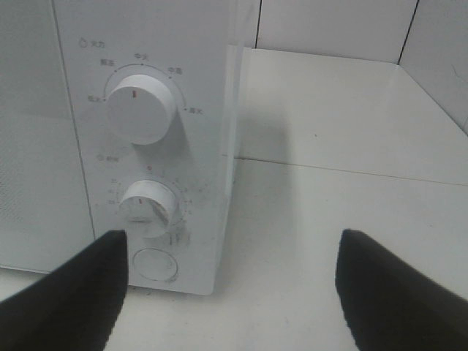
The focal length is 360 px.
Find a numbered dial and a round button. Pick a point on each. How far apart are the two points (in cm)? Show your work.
Numbered dial: at (142, 107), depth ≈ 20.0 cm
Round button: at (153, 263), depth ≈ 28.9 cm
Gap in the image plane ≈ 11.1 cm
Depth gap = 28.9 - 20.0 = 8.9 cm
Total distance = √(gap in the image plane² + depth gap²) = √(11.1² + 8.9²) = 14.2 cm
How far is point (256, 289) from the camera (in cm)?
33.5
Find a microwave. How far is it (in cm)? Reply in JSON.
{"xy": [121, 91], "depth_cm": 19.7}
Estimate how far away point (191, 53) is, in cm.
19.9
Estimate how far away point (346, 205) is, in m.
0.46
